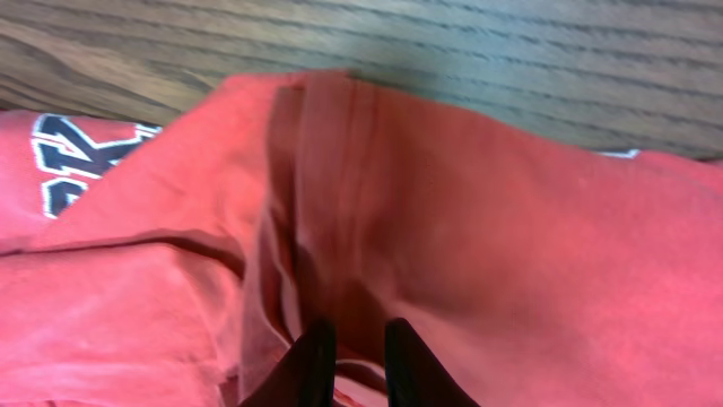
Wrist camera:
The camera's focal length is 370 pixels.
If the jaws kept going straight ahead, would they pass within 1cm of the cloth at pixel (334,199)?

No

